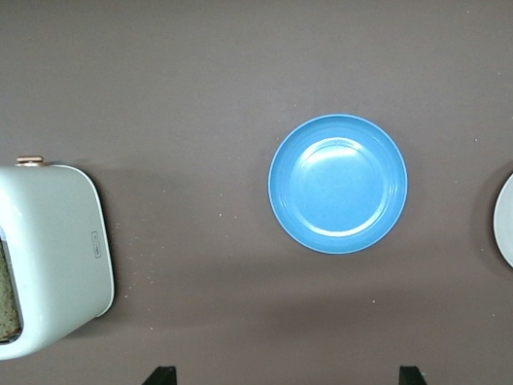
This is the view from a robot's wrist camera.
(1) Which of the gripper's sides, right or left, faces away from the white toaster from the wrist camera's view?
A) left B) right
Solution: B) right
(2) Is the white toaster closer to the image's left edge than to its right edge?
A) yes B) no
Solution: A) yes
